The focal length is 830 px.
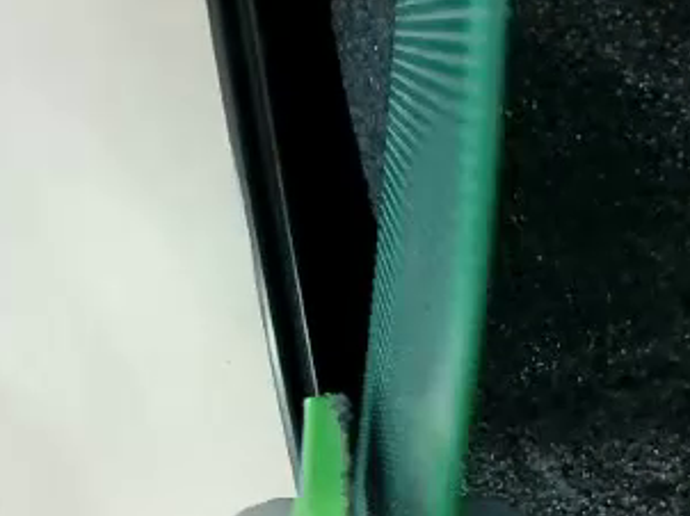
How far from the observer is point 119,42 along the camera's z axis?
0.769 ft

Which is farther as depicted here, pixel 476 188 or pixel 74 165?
pixel 74 165

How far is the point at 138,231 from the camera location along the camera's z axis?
260 millimetres

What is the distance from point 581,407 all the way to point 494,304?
1.04 inches

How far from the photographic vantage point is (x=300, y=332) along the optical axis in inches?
6.99

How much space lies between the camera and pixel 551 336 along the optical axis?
15.3 cm

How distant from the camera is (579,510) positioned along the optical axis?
161mm

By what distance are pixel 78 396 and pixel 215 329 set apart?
11.8 centimetres

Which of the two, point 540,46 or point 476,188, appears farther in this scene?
point 540,46

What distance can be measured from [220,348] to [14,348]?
0.162 metres

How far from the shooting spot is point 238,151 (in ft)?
0.541

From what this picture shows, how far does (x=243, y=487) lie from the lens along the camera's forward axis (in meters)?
0.272

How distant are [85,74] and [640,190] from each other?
0.606 feet

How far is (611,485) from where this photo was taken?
0.505ft

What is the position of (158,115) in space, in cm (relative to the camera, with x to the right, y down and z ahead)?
(-5.4, -4.1, 23.3)

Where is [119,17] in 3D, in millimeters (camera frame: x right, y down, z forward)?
(-67, -71, 230)

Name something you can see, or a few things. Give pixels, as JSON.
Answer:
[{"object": "PCB", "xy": [430, 277]}]

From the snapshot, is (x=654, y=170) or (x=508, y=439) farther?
(x=508, y=439)
